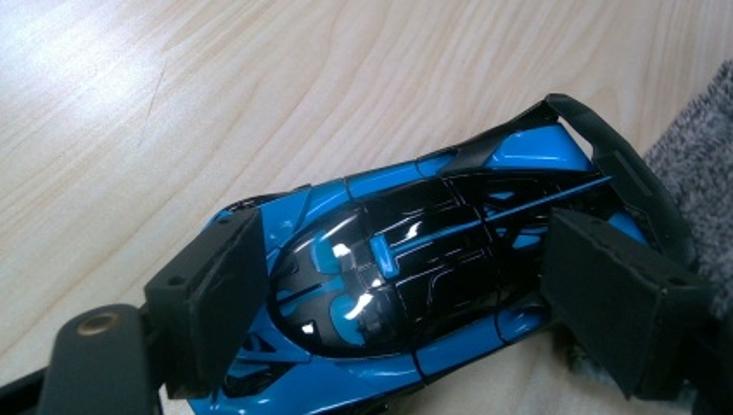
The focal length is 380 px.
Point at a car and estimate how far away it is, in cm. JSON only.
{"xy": [405, 242], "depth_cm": 9.8}
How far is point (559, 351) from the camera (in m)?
0.122
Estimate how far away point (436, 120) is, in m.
0.161
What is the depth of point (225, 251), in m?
0.074
